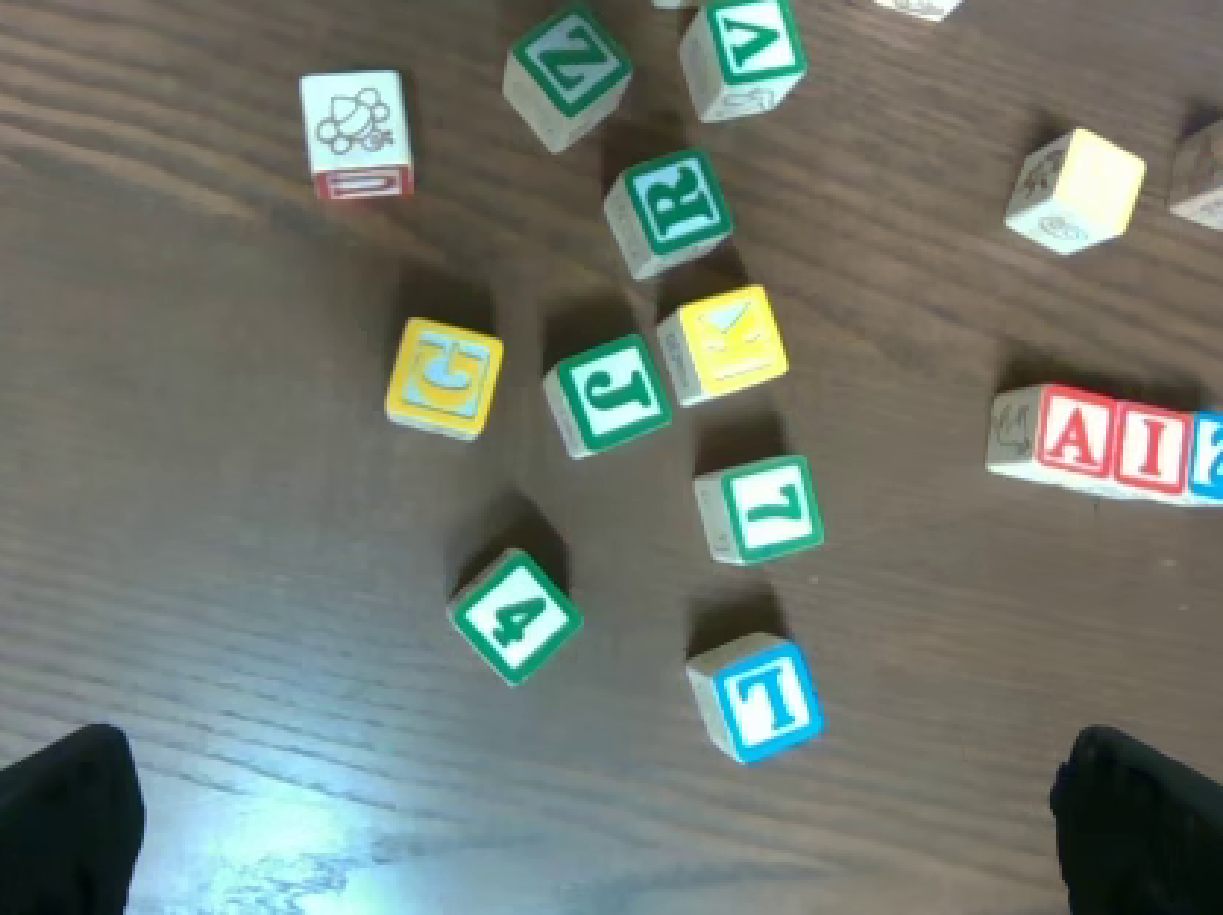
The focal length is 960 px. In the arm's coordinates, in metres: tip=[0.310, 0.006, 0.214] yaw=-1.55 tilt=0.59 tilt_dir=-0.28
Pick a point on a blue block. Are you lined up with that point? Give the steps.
Blue block: at (758, 693)
Where the gripper would land: (459, 626)
Error right in the image: about 0.093 m
Error up in the image: about -0.021 m
Image right, in the arm's axes = (cos(yaw), sin(yaw)) = (cos(-1.55), sin(-1.55)) = (0.021, -1.000)
Image up, in the arm's axes = (-sin(yaw), cos(yaw)) = (1.000, 0.021)
Move = error right * image right + error up * image up = 0.093 * (0.021, -1.000) + (-0.021) * (1.000, 0.021) = (-0.019, -0.093) m
Goal = tip + move = (0.310, 0.006) + (-0.019, -0.093) = (0.291, -0.087) m
Length of the move = sqrt((-0.019)^2 + (-0.093)^2) = 0.095 m
Lined up (within 0.02 m)? 0.095 >= 0.02, so no
